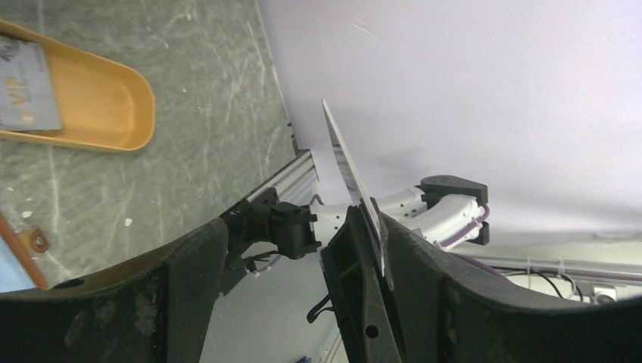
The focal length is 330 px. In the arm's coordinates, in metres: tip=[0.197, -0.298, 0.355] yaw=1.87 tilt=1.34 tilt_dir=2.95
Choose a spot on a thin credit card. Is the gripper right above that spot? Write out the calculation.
Thin credit card: at (359, 200)
Spot straight below the gripper: left of the image
Gap right in the image: about 0.040 m
Gap up in the image: about 0.014 m
Image right, in the arm's axes = (cos(yaw), sin(yaw)) = (cos(1.87), sin(1.87)) = (-0.295, 0.956)
Image up, in the arm's axes = (-sin(yaw), cos(yaw)) = (-0.956, -0.295)
Move = gap right * image right + gap up * image up = 0.040 * (-0.295, 0.956) + 0.014 * (-0.956, -0.295) = (-0.025, 0.034) m
Goal = tip + move = (0.197, -0.298) + (-0.025, 0.034) = (0.172, -0.264) m
Distance to move = sqrt((-0.025)^2 + 0.034^2) = 0.042 m
Lined up (within 0.02 m)? 0.042 >= 0.02, so no
